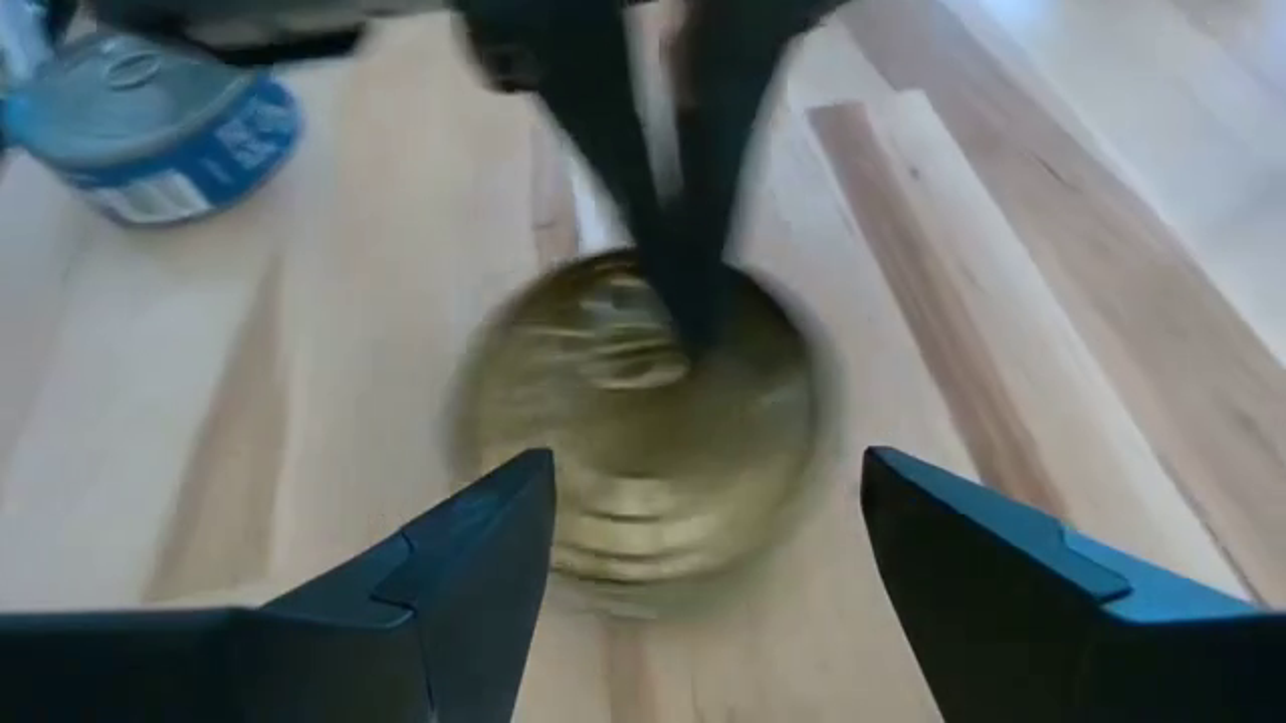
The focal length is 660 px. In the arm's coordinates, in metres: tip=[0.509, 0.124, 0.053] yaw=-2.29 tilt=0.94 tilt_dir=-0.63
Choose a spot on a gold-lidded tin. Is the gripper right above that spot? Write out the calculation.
Gold-lidded tin: at (686, 442)
Going straight down, the gripper lands at: (727, 553)
Offset right in the image ≈ -0.008 m
Offset up in the image ≈ 0.023 m
Image right, in the arm's axes = (cos(yaw), sin(yaw)) = (cos(-2.29), sin(-2.29)) = (-0.659, -0.752)
Image up, in the arm's axes = (-sin(yaw), cos(yaw)) = (0.752, -0.659)
Move = offset right * image right + offset up * image up = -0.008 * (-0.659, -0.752) + 0.023 * (0.752, -0.659) = (0.023, -0.009) m
Target = tip + move = (0.509, 0.124) + (0.023, -0.009) = (0.532, 0.115) m
Distance to move = sqrt(0.023^2 + (-0.009)^2) = 0.025 m
Lined up (within 0.02 m)? 0.025 >= 0.02, so no
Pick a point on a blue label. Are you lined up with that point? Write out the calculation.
Blue label: at (171, 187)
Going straight down, the gripper lands at: (727, 553)
Offset right in the image ≈ -0.182 m
Offset up in the image ≈ 0.128 m
Image right, in the arm's axes = (cos(yaw), sin(yaw)) = (cos(-2.29), sin(-2.29)) = (-0.659, -0.752)
Image up, in the arm's axes = (-sin(yaw), cos(yaw)) = (0.752, -0.659)
Move = offset right * image right + offset up * image up = -0.182 * (-0.659, -0.752) + 0.128 * (0.752, -0.659) = (0.216, 0.053) m
Target = tip + move = (0.509, 0.124) + (0.216, 0.053) = (0.725, 0.177) m
Distance to move = sqrt(0.216^2 + 0.053^2) = 0.222 m
Lined up (within 0.02 m)? 0.222 >= 0.02, so no
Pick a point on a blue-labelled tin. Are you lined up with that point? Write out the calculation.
Blue-labelled tin: at (163, 129)
Going straight down, the gripper lands at: (727, 553)
Offset right in the image ≈ -0.179 m
Offset up in the image ≈ 0.139 m
Image right, in the arm's axes = (cos(yaw), sin(yaw)) = (cos(-2.29), sin(-2.29)) = (-0.659, -0.752)
Image up, in the arm's axes = (-sin(yaw), cos(yaw)) = (0.752, -0.659)
Move = offset right * image right + offset up * image up = -0.179 * (-0.659, -0.752) + 0.139 * (0.752, -0.659) = (0.222, 0.043) m
Target = tip + move = (0.509, 0.124) + (0.222, 0.043) = (0.731, 0.167) m
Distance to move = sqrt(0.222^2 + 0.043^2) = 0.226 m
Lined up (within 0.02 m)? 0.226 >= 0.02, so no
